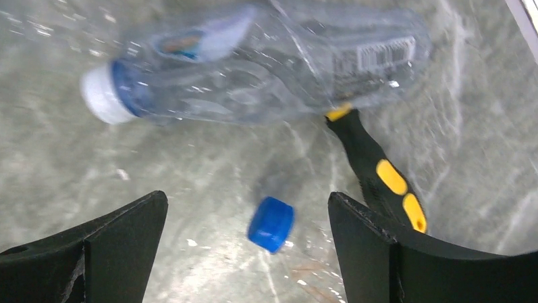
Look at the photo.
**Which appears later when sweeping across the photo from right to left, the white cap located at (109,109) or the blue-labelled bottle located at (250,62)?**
The white cap

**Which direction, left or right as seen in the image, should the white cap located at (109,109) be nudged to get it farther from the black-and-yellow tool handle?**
Left

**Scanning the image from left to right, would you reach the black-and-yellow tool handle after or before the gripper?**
After

